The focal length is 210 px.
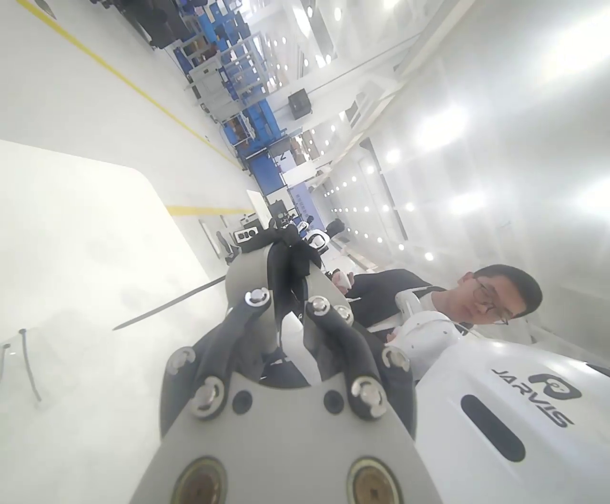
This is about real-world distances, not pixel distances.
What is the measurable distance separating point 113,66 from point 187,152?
3.191ft

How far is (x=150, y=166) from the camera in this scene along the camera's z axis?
1930mm

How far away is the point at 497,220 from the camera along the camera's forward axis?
14.818 ft

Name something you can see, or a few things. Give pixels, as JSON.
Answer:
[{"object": "black zip tie", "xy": [167, 305]}]

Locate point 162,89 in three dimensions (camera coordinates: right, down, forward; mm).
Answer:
(-1846, -2277, 3004)

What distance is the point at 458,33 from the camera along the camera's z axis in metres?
3.992

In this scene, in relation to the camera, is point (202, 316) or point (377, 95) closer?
point (202, 316)

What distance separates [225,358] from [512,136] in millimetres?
5885

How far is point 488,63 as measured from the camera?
12.410 ft

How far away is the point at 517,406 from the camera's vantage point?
0.738 feet

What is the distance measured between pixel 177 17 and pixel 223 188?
2.418 meters

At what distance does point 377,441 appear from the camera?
2.03 inches

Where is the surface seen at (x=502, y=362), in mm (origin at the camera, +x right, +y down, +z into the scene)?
(268, 145, 273)

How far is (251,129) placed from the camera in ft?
17.257

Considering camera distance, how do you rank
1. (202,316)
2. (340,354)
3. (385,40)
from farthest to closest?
(385,40) > (202,316) > (340,354)

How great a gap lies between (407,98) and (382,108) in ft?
2.026

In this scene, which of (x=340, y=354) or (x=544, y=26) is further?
(x=544, y=26)

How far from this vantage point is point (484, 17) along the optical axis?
11.809 feet
